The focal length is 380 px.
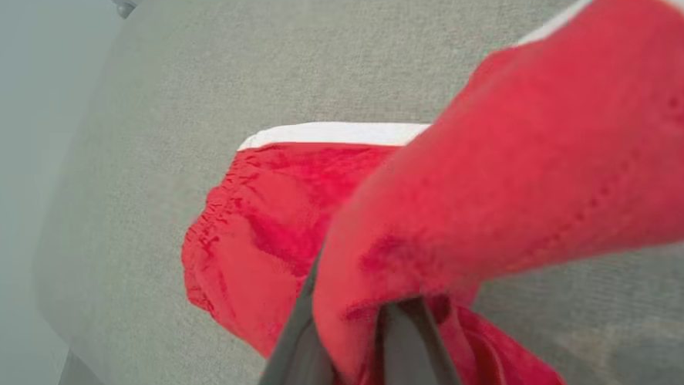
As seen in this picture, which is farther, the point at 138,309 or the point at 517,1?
the point at 138,309

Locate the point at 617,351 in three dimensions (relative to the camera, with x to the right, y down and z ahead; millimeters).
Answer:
(93, 54, 124)

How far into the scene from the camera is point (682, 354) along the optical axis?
0.376ft

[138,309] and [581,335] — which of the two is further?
[138,309]

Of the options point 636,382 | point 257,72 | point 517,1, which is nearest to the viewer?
point 636,382

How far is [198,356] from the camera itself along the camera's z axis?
23.6 cm

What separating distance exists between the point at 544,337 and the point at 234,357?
0.546 ft

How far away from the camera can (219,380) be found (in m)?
0.224

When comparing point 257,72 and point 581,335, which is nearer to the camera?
point 581,335

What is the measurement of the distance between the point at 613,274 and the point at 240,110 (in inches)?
8.82

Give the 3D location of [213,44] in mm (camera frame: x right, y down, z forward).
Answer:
(-100, -116, 297)

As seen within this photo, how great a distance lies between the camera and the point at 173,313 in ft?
0.844

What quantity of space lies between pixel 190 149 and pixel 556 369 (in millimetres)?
258

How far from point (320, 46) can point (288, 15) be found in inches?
1.82

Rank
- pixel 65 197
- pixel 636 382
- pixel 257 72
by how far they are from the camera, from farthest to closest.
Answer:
pixel 65 197
pixel 257 72
pixel 636 382

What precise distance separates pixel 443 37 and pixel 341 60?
59 millimetres

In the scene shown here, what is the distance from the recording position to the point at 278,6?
265 mm

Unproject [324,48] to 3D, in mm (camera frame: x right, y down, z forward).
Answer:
(-11, -86, 229)

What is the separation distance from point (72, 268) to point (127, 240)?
0.111 metres

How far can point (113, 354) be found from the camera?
30.5 cm

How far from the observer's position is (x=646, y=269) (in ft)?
0.409

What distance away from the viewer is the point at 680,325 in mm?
116

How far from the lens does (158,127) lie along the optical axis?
314 mm
